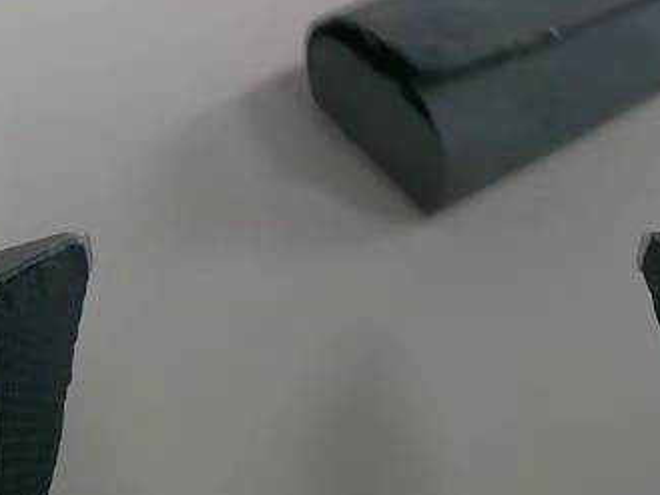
Could you estimate how far the case located at (576,29) is from the camera in cm? Answer: 19.1 centimeters.
what's the real distance the case located at (576,29) to the point at (15,273)
Answer in cm. Answer: 15.6 centimeters.
What's the range from the camera to the point at (27,417) in cm? Answer: 7.9 centimeters.
What's the z-distance of the point at (434,229) from the camera in cm? Answer: 20.4 centimeters.
Let me know the depth of the point at (15,273). Answer in cm. Answer: 7.7 centimeters.
how far away is the point at (334,83) from the camera in this shot
Answer in cm. Answer: 20.2 centimeters.
